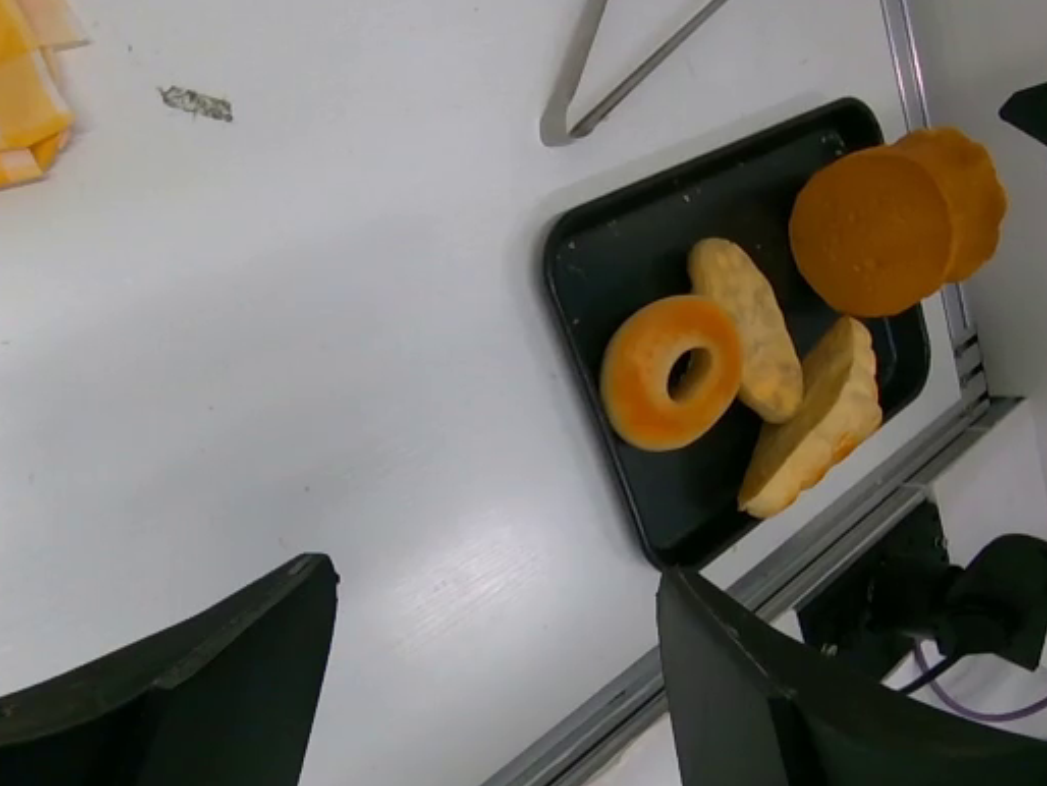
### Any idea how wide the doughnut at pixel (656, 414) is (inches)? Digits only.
3.4

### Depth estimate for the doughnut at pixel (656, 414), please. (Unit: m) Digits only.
0.474

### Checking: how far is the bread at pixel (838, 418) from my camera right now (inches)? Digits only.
20.4

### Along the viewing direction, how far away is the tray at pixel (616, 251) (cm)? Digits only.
49.8

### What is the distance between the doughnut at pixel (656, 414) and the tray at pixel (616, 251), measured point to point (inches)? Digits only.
4.3

